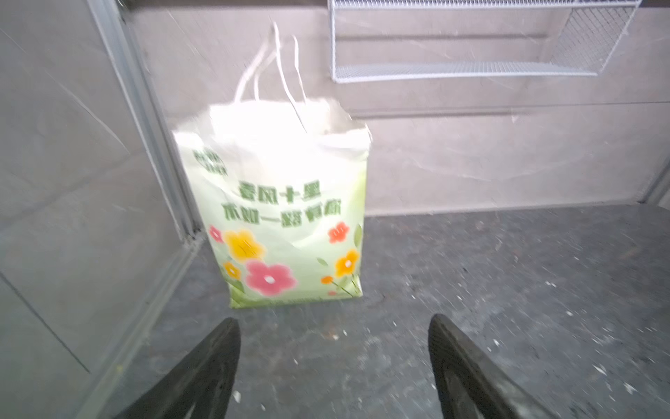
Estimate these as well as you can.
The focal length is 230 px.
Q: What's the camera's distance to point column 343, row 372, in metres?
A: 0.281 m.
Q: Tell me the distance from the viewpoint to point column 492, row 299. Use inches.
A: 14.3 in, roughly.
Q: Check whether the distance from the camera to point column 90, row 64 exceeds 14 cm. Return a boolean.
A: True
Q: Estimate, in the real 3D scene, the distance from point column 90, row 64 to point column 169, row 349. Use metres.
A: About 0.398 m apart.
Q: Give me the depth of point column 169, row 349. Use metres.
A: Looks like 0.303 m.
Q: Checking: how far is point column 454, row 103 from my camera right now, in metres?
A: 0.487 m.
